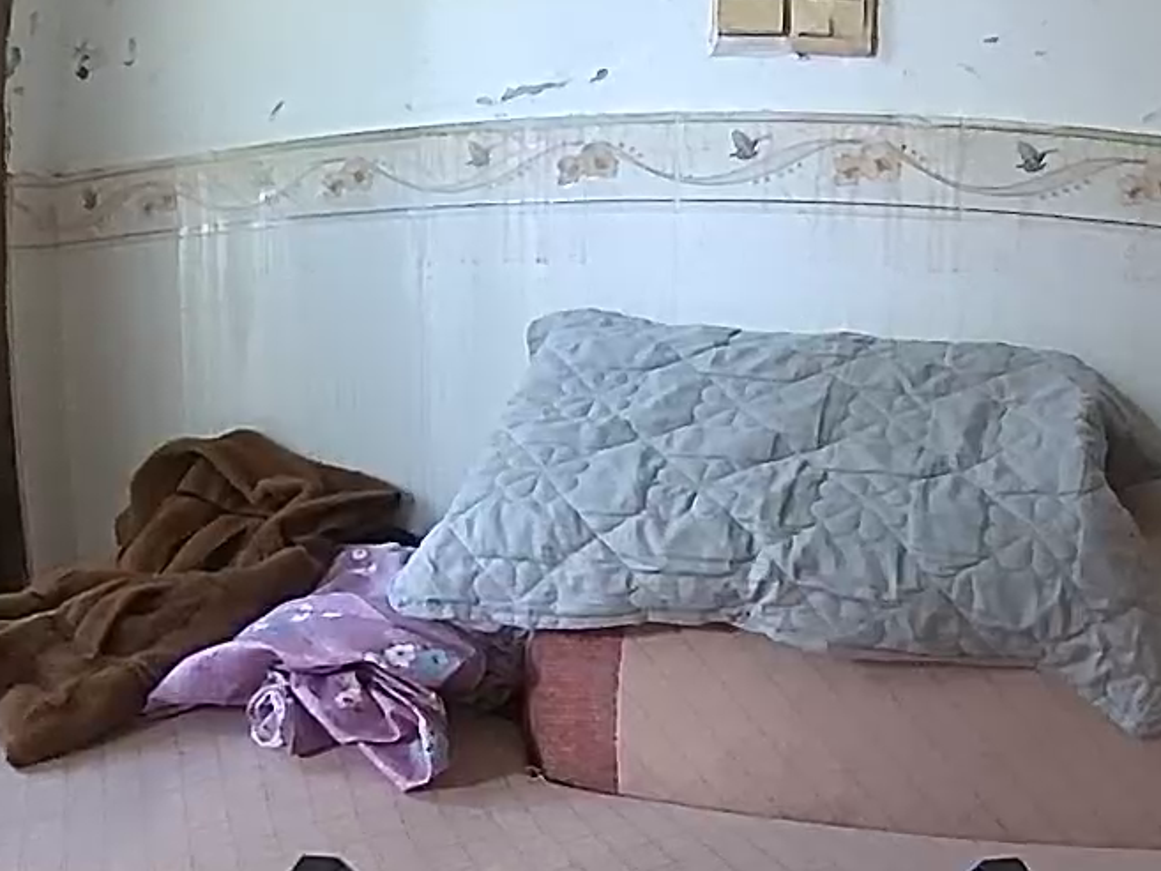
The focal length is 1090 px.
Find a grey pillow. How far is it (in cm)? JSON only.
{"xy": [792, 486], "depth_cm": 86.4}
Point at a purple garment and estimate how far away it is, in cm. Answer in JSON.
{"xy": [331, 670], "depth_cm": 88.2}
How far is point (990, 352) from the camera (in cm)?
99.5
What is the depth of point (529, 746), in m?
0.986
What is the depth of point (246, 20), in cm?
117.7
